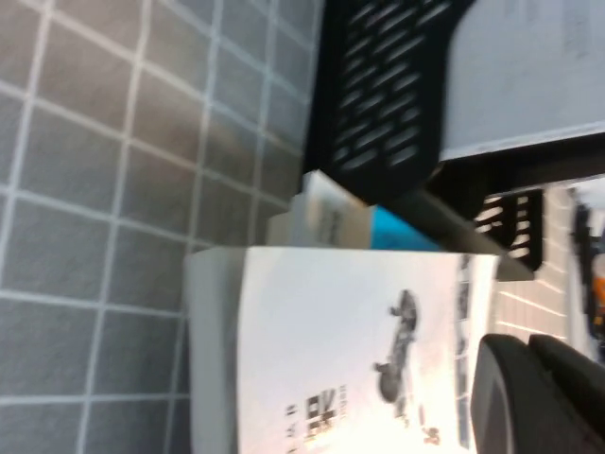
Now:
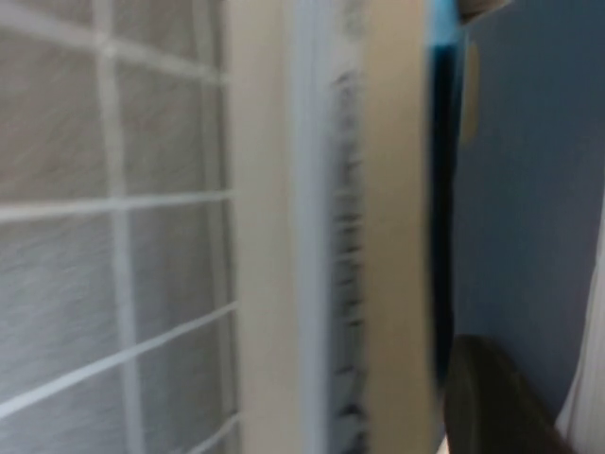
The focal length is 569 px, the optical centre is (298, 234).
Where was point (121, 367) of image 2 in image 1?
[169, 399]
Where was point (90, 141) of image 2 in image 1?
[176, 281]
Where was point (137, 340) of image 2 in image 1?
[180, 388]
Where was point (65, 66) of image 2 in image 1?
[172, 246]
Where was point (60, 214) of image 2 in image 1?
[154, 313]
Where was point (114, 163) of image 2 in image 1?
[187, 293]
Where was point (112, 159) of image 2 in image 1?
[186, 291]
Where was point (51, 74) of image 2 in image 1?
[164, 249]
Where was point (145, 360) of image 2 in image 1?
[183, 401]
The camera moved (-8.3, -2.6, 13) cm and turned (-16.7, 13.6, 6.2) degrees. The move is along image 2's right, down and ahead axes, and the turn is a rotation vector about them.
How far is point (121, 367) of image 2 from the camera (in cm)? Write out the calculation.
In image 1: (169, 399)
Lens distortion: small
Corrected for the turn = (169, 399) rotated by (16.7, -13.6, -6.2) degrees = (36, 255)
Parallax in y = 255 - 367 = -112 px
Pixels from centre = 255 - 234 = 21 px
Depth = (focal length * move down - pixels from centre * move ahead) / parallax = (569 * (-2.6) - 21 * 13) / (-112) = (-1479.4 - 273) / (-112) = -1752.4 / (-112) = 15.6 cm
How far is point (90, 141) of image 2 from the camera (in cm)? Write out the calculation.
In image 1: (176, 281)
Lens distortion: small
Corrected for the turn = (176, 281) rotated by (16.7, -13.6, -6.2) degrees = (17, 132)
Parallax in x = 17 - 90 = -73 px
Pixels from centre = 17 - 298 = -281 px
Depth = (focal length * move right - pixels from centre * move ahead) / parallax = (569 * (-8.3) - (-281) * 13) / (-73) = (-4722.7 - (-3653)) / (-73) = -1069.7 / (-73) = 14.7 cm
